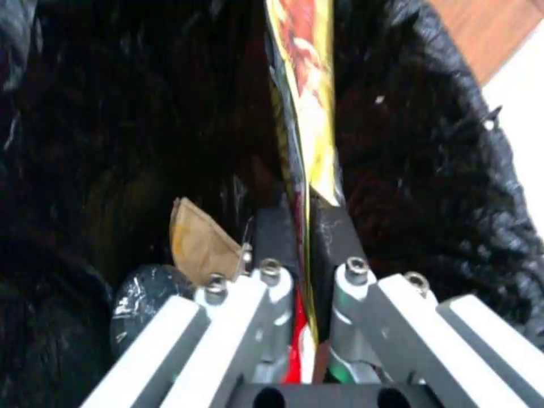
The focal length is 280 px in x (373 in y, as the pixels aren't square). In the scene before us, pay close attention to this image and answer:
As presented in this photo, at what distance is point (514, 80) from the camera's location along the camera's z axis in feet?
1.848

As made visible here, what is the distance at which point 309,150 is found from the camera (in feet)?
0.409

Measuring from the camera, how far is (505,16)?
19.57 inches

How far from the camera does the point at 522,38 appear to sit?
0.550 metres

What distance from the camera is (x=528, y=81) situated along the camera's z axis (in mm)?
546

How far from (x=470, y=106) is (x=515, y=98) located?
0.553m

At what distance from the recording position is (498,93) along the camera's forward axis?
58.9 centimetres

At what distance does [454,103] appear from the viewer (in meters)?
0.183

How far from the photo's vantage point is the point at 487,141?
17.0 cm

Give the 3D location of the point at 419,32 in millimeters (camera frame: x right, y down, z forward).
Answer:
(100, -88, 185)

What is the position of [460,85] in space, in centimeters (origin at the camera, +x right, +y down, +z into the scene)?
(12.2, -5.8, 17.6)

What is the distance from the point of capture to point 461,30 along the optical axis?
0.486 metres

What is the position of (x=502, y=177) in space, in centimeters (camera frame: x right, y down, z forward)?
(13.8, -1.3, 16.3)
